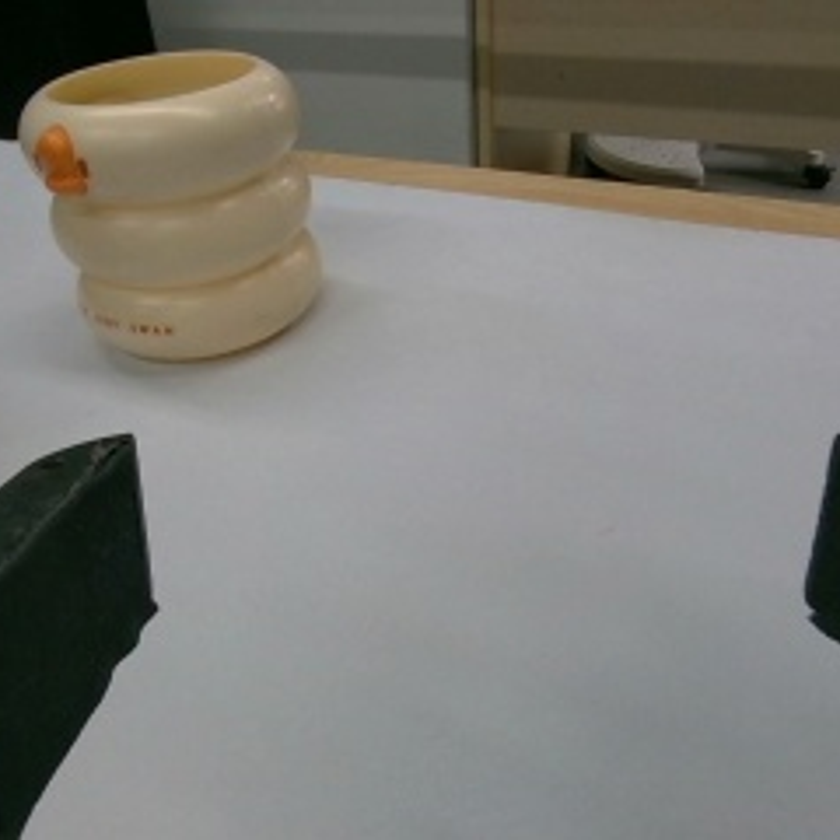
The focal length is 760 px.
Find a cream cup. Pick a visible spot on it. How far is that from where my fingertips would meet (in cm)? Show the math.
Where the fingertips would meet: at (468, 463), depth ≈ 11.2 cm
Cream cup: at (148, 131), depth ≈ 24.9 cm
Ahead = object depth - fingertip depth = 24.9 - 11.2 = 13.7 cm
Right of the fingertips ≈ -9.4 cm
Down from the fingertips ≈ -10.1 cm
Straight-line distance = √(ahead² + right² + down²) = √(13.7² + (-9.4)² + (-10.1)²) = 19.4 cm
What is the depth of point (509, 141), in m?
1.58
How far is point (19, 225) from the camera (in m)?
0.44
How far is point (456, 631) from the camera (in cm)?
19.5
